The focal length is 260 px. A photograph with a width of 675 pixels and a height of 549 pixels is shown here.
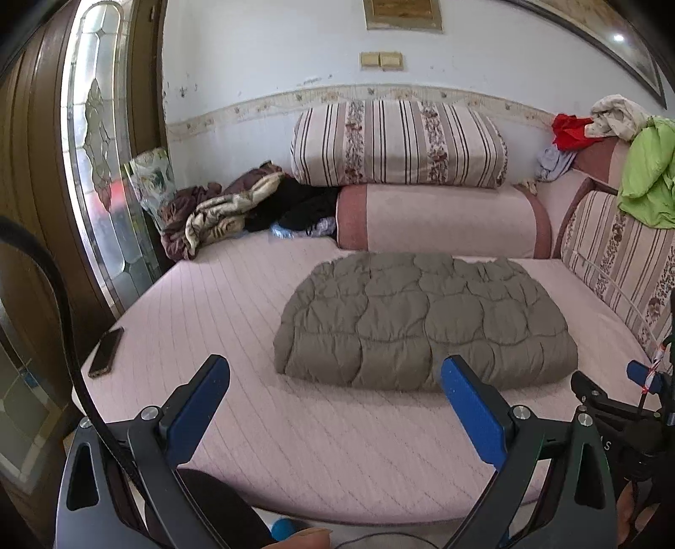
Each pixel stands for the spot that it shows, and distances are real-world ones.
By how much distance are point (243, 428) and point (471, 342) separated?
33.5cm

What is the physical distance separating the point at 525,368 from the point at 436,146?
0.741 m

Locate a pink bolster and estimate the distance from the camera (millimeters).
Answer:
(443, 220), 766 millimeters

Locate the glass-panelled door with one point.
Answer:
(99, 169)

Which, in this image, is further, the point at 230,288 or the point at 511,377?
the point at 230,288

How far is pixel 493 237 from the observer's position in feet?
2.461

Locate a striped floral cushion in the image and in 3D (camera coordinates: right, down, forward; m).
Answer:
[397, 144], at (0.203, -0.461, 0.762)

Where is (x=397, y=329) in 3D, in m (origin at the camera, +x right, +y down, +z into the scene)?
(0.085, 0.065, 0.347)

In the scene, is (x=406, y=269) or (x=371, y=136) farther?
(x=371, y=136)

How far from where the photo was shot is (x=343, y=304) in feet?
1.345

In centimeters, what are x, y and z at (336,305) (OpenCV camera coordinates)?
(0.0, 3.6, 41.0)

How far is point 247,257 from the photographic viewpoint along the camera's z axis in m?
0.739

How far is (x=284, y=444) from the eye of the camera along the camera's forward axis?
0.276m

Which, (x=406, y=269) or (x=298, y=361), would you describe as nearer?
(x=298, y=361)

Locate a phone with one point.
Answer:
(106, 351)

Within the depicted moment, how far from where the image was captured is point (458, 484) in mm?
209

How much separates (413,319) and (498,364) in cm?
13.9

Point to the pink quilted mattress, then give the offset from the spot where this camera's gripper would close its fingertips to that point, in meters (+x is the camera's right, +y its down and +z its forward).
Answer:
(236, 304), offset (-0.208, 0.011, 0.383)

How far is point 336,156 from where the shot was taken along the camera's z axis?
2.607 feet

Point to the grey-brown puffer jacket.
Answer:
(422,321)

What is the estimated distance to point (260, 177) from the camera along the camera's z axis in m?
0.945

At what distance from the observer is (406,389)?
311 mm

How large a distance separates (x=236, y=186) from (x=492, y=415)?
1.101 m
